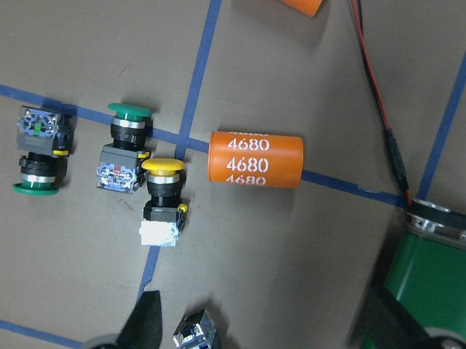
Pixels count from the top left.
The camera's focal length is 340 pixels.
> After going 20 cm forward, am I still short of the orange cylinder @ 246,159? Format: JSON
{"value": false}
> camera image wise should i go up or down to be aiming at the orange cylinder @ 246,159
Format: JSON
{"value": "up"}
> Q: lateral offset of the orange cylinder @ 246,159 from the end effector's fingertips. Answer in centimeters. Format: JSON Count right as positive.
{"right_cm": -0.4}
